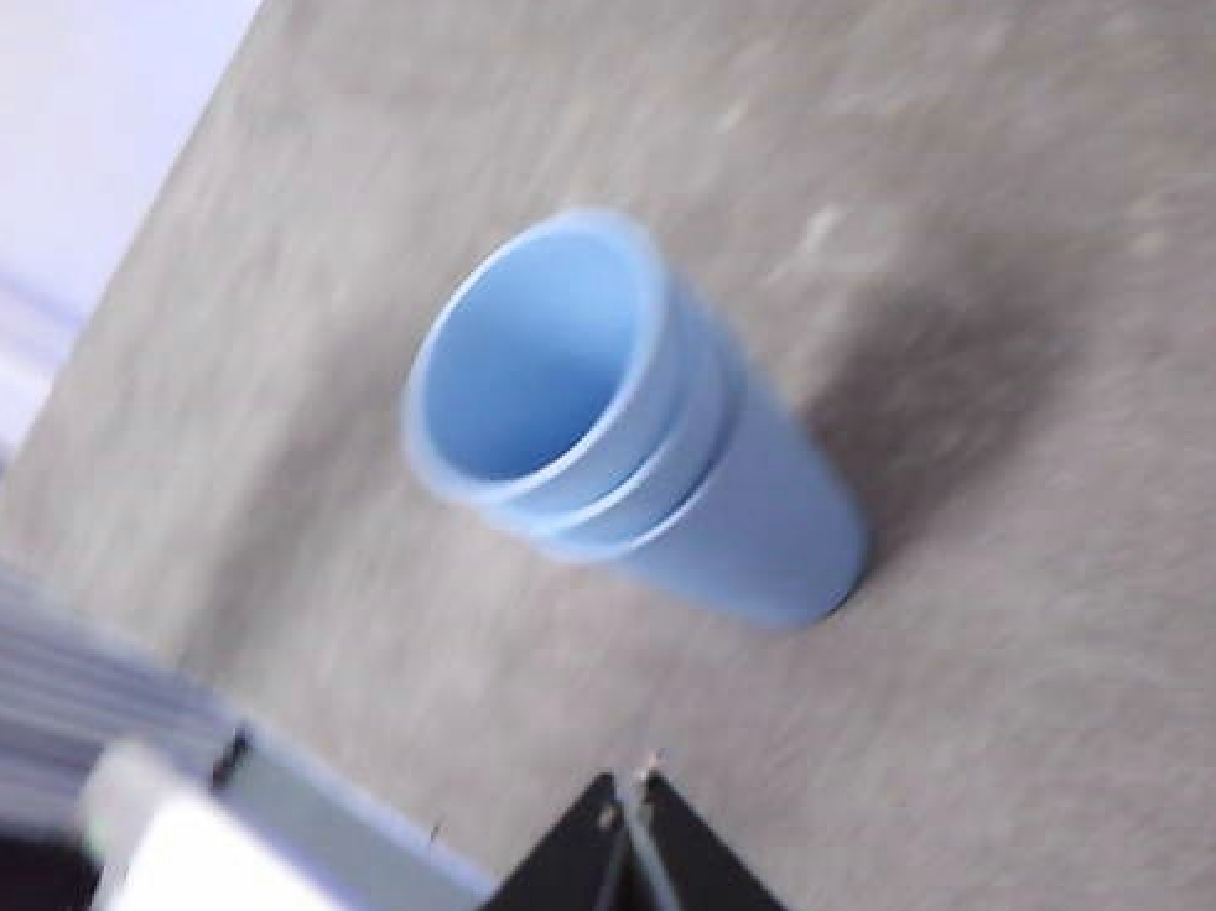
Ignore everything else; how wide is the top cup in centimetres? Round it. Digits only. 8
